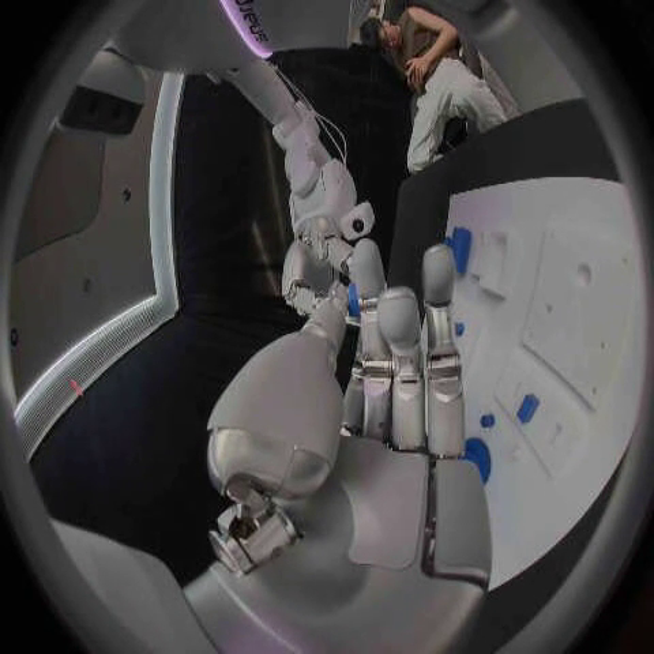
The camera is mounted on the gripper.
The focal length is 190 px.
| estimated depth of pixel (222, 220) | 114.8 cm |
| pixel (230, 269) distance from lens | 131.2 cm |
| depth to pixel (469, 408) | 22.6 cm |
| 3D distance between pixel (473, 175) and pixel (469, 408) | 31.4 cm |
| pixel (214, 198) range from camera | 107.5 cm |
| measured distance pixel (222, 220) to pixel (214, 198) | 15.2 cm |
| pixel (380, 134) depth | 103.1 cm |
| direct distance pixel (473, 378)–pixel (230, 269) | 153.5 cm |
